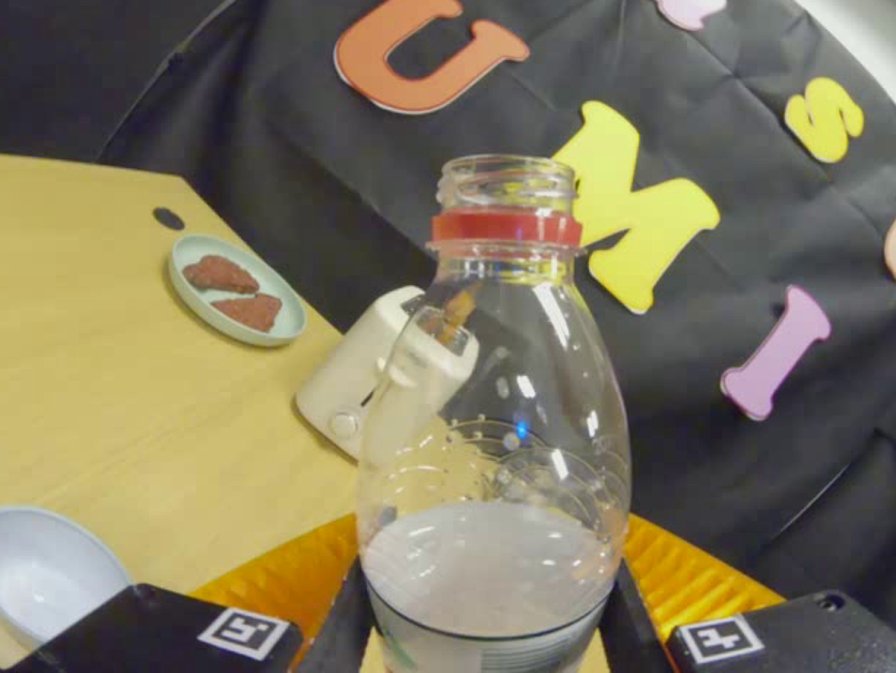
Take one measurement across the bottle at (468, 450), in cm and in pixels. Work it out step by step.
Actual size ≈ 5.5 cm
Edges: (361, 450), (629, 450)
Size in pixels = 629 - 361 = 268 px
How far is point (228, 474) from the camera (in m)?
0.315
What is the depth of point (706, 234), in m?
0.821
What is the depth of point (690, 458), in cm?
87.2
